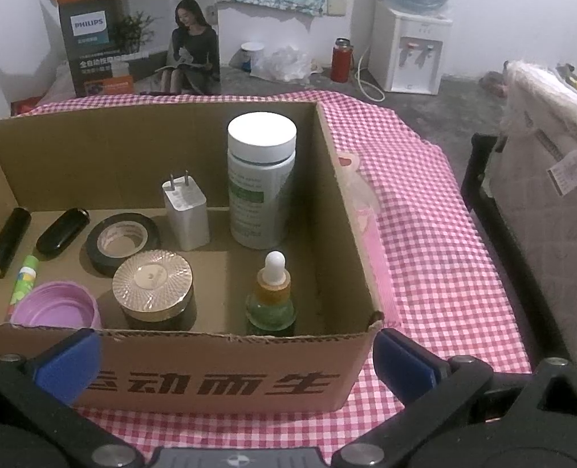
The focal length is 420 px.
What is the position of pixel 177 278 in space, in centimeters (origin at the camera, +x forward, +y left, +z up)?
(28.3, 7.6, -3.1)

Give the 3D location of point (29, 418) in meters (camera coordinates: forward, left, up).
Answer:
(0.058, 0.043, -0.032)

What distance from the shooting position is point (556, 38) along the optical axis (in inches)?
67.83

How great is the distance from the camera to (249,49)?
1.700 m

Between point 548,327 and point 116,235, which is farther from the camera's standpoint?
point 548,327

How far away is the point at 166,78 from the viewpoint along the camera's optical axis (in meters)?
1.137

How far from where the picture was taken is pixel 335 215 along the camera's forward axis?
10.74 inches

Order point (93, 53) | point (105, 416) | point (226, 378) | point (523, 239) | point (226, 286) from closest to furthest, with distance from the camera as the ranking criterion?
point (226, 378) < point (105, 416) < point (226, 286) < point (523, 239) < point (93, 53)

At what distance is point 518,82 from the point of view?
1.999 feet

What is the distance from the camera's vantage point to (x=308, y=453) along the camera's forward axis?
5.9cm

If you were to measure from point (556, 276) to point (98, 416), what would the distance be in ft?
2.111

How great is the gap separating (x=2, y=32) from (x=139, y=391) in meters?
1.482

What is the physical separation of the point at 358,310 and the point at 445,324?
140mm

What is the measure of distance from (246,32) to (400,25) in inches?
25.82

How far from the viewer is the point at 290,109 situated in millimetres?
343

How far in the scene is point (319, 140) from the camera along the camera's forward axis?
323 millimetres

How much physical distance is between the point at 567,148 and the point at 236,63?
1523mm

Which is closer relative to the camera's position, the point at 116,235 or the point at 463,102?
the point at 116,235

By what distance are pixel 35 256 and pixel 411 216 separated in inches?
13.85

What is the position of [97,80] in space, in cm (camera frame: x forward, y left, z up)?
(108.1, 53.8, 44.5)

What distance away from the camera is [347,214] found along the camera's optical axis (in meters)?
0.241

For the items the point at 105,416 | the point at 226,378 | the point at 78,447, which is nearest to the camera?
the point at 78,447

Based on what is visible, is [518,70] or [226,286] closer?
[226,286]
